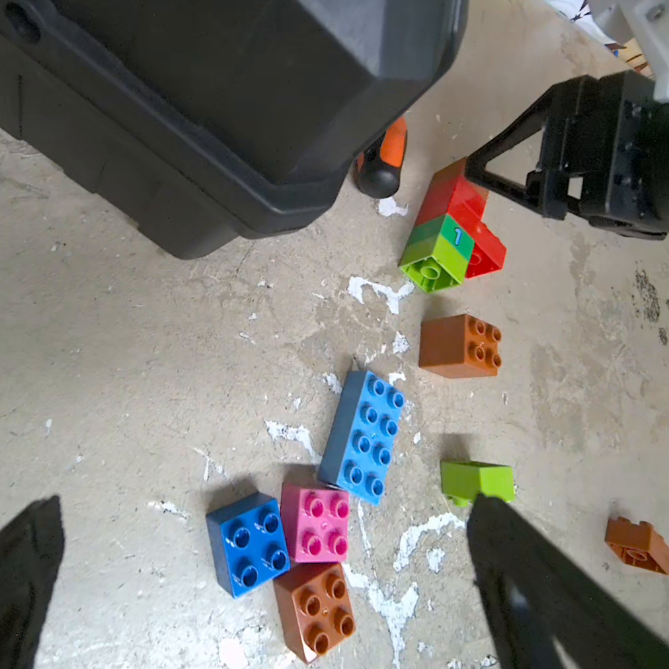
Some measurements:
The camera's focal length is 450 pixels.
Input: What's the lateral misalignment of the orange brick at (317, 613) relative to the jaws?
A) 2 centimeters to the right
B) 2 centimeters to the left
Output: A
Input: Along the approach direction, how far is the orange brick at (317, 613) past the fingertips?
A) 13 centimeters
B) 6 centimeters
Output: B
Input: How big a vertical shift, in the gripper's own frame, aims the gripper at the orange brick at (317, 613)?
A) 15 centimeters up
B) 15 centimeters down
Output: B
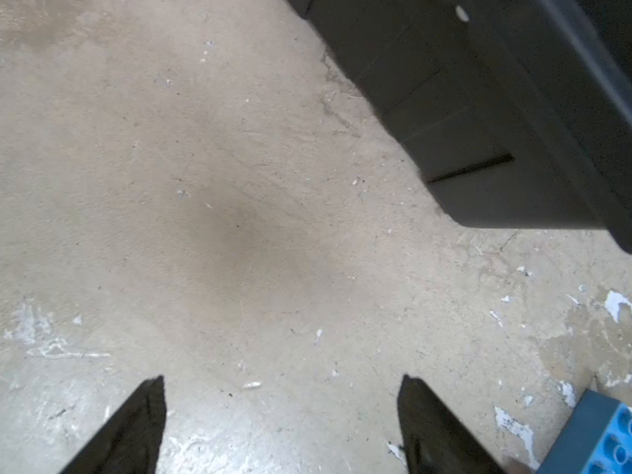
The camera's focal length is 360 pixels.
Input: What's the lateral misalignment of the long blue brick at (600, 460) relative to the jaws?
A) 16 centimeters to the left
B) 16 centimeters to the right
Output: B
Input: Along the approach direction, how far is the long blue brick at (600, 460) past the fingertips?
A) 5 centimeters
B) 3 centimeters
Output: A
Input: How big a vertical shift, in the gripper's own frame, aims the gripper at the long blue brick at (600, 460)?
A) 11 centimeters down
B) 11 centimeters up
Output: A
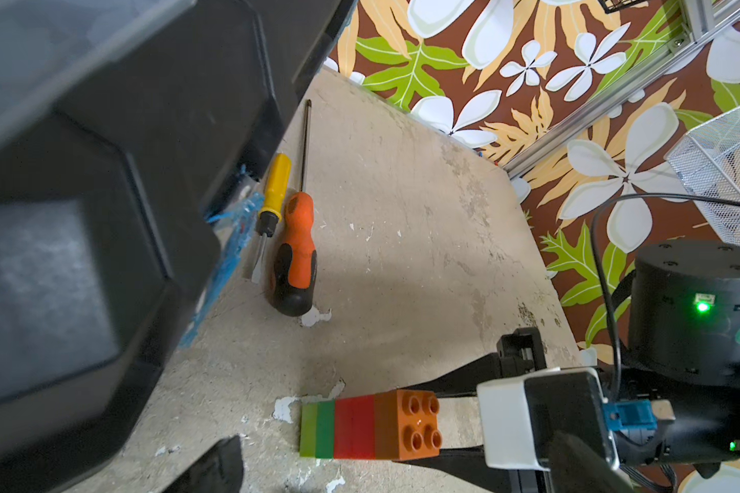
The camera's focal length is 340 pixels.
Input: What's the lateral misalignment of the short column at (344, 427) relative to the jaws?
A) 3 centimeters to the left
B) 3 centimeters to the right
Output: A
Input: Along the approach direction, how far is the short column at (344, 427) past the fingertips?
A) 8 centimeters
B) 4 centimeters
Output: A
